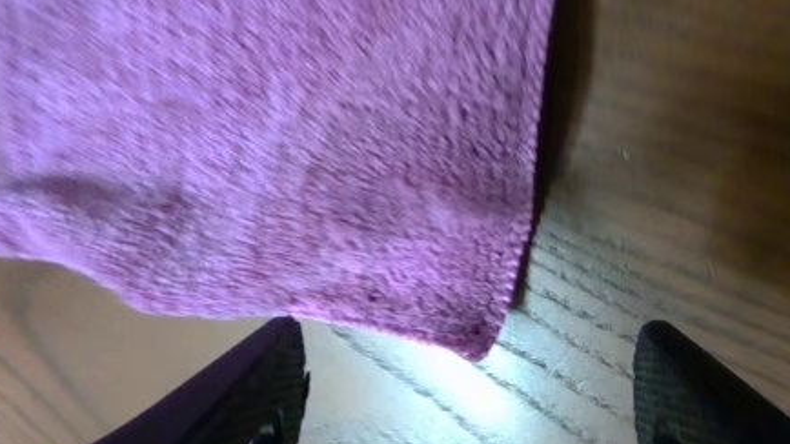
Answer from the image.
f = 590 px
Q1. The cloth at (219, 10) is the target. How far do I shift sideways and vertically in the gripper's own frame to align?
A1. 2.3 in left; 1.7 in up.

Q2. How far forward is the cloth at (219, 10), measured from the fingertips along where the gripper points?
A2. ~2.7 in.

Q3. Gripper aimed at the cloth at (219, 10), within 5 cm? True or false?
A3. False.

